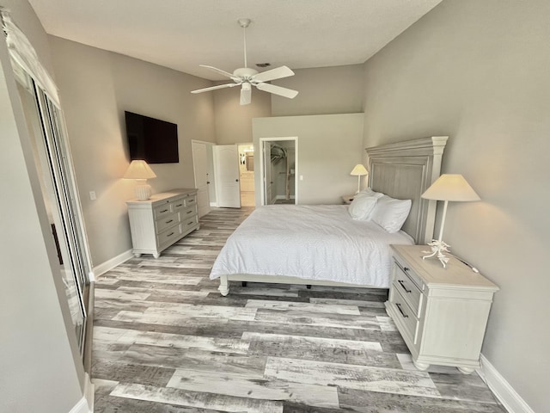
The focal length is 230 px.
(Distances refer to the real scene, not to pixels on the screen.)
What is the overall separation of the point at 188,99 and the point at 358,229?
4.89 meters

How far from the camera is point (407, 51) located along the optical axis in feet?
9.92

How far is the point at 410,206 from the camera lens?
266 centimetres

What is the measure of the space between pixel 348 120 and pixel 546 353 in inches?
172

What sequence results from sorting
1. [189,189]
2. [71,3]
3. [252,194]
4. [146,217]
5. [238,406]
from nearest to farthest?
[238,406] < [71,3] < [146,217] < [189,189] < [252,194]

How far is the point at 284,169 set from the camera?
908 cm

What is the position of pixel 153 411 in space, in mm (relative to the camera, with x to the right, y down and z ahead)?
(-779, 1313, 1483)

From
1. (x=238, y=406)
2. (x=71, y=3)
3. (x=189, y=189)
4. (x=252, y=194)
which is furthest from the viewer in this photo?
(x=252, y=194)

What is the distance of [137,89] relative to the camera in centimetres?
400

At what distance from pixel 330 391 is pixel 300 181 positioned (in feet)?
13.3

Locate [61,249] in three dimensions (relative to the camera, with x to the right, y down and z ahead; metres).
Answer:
(-1.99, 0.40, 2.16)

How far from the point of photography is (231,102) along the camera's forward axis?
6.66 m

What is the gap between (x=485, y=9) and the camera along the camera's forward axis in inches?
71.1

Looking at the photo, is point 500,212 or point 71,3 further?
point 71,3

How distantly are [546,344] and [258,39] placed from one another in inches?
164

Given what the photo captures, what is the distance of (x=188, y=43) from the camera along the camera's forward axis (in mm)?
3432

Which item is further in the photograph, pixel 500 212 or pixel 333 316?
pixel 333 316

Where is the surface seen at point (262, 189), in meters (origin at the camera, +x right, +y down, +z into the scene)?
(-0.29, -0.39, 5.41)

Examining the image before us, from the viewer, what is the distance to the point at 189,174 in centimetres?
562

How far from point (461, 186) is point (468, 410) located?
1.48 metres

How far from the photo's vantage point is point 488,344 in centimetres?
170

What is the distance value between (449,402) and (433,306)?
59 cm

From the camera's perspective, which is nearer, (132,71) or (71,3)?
(71,3)
